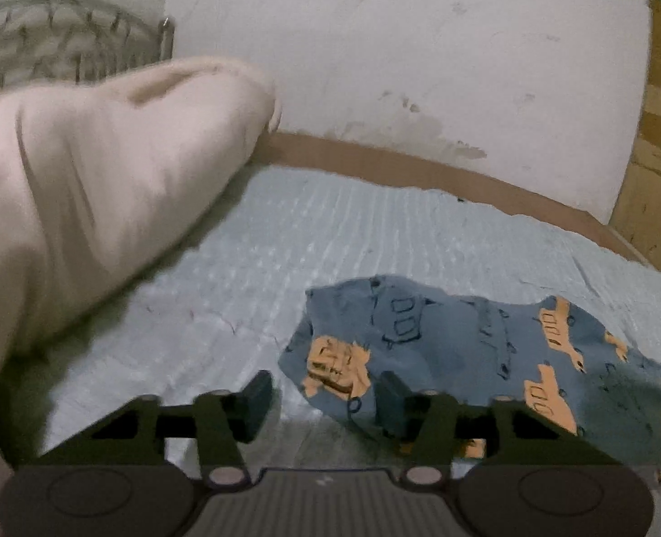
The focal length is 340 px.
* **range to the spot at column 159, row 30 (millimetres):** 1193
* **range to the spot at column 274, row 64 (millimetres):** 1294
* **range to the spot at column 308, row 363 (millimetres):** 191
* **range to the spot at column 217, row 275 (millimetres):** 304
